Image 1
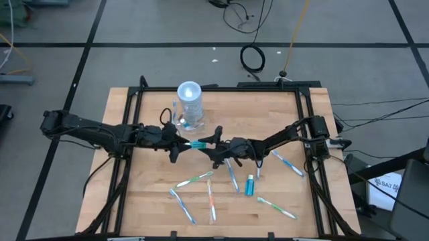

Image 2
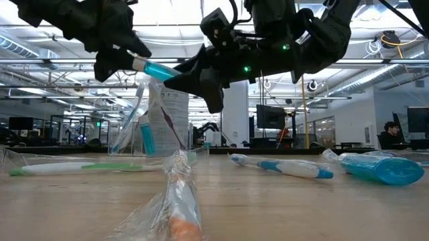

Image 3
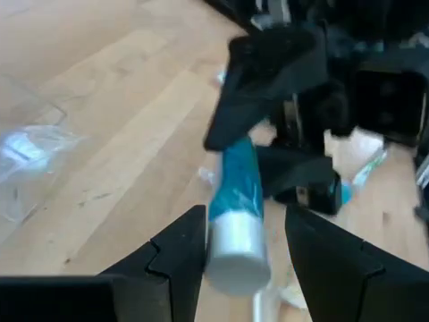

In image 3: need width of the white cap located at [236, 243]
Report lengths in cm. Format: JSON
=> {"result_cm": 1.9}
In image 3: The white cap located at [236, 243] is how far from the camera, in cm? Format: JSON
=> {"result_cm": 9.5}
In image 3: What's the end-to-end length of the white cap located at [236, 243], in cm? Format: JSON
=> {"result_cm": 2.9}
